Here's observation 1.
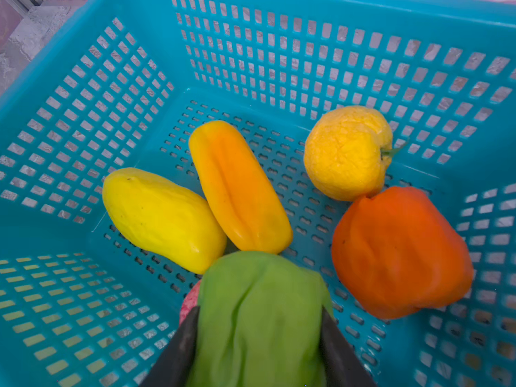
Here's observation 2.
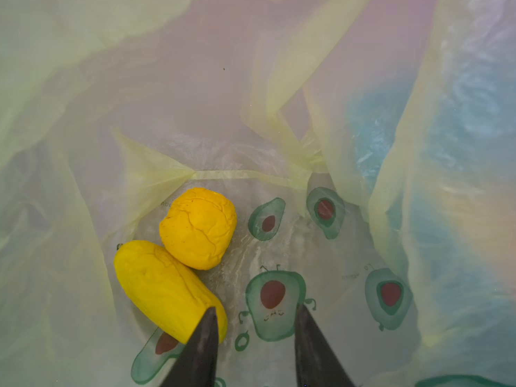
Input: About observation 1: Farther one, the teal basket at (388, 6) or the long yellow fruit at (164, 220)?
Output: The long yellow fruit
